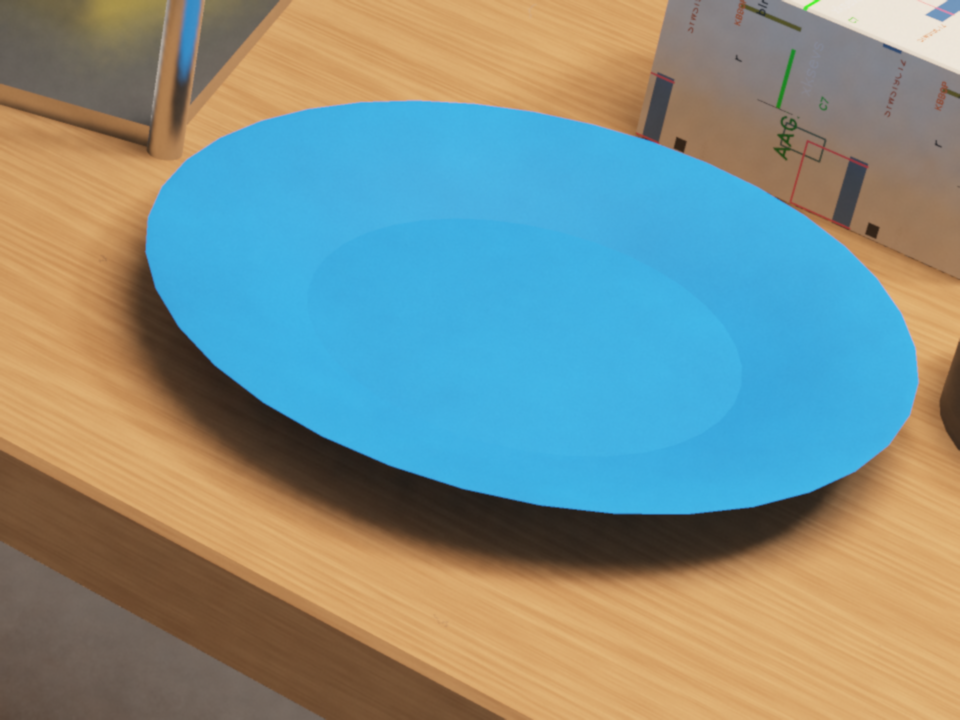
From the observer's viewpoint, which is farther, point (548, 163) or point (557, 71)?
point (557, 71)

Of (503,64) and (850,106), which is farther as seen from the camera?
(503,64)

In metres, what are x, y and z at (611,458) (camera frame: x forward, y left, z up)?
(0.682, -0.034, -0.025)

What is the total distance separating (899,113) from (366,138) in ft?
0.54

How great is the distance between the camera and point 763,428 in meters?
0.70

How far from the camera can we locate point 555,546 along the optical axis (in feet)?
2.14

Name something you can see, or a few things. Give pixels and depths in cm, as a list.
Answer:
- plate (532, 307): 74.3 cm

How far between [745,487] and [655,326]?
0.10 metres

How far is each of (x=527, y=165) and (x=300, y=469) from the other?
6.85 inches

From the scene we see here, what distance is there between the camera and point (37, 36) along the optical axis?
823 mm

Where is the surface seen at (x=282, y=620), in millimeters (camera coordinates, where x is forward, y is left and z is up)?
(619, 46, -61)

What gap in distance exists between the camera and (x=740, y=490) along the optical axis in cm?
65.8

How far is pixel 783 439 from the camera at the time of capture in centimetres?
69.3

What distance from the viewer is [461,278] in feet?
2.46

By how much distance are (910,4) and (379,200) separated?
18.5 centimetres

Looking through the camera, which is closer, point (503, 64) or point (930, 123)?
point (930, 123)

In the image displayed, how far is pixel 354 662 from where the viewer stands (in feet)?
2.01

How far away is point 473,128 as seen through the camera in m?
0.80
